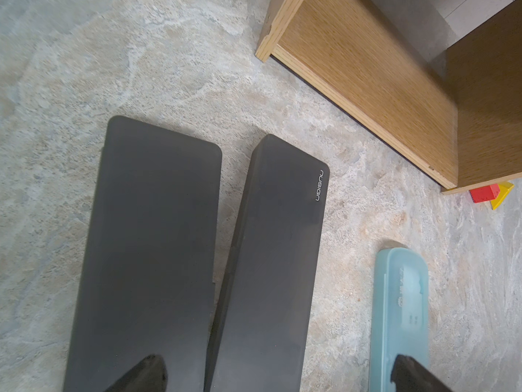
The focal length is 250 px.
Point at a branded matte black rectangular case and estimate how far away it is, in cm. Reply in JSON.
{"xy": [261, 319], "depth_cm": 17.4}
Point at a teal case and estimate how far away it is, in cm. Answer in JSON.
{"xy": [398, 321], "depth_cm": 25.1}
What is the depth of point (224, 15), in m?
0.21
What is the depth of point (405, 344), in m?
0.25
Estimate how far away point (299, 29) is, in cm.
22.8
